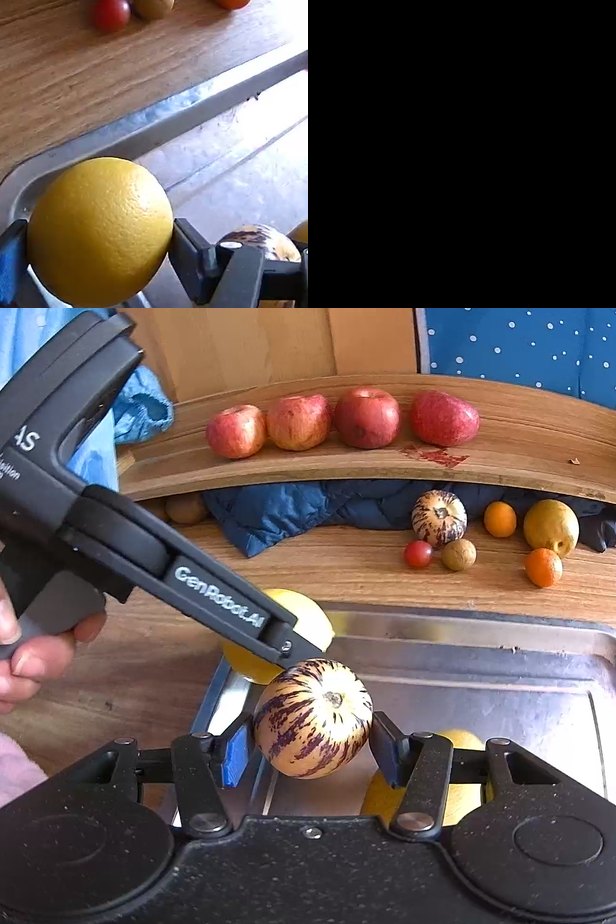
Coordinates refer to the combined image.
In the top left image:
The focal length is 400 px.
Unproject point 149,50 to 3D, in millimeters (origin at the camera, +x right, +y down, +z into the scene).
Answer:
(-2, -67, 254)

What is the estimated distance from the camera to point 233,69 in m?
0.258

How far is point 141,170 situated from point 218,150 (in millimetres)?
110

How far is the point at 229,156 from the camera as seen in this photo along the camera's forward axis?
0.243 m

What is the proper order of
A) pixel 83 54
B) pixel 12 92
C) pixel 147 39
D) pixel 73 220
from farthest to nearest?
pixel 147 39, pixel 83 54, pixel 12 92, pixel 73 220

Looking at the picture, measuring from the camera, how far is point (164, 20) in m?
0.271

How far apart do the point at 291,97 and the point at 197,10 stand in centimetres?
9.7

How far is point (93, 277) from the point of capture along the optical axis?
0.121 m

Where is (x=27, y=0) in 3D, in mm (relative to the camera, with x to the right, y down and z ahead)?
(-80, -99, 234)

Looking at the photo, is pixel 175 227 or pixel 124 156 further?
pixel 124 156

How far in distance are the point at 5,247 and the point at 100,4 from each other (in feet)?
0.568

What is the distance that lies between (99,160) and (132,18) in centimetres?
15.4

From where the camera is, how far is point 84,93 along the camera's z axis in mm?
224

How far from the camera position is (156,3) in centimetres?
24.6

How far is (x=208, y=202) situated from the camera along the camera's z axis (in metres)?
0.225

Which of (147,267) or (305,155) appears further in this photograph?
(305,155)

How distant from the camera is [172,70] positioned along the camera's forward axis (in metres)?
0.255
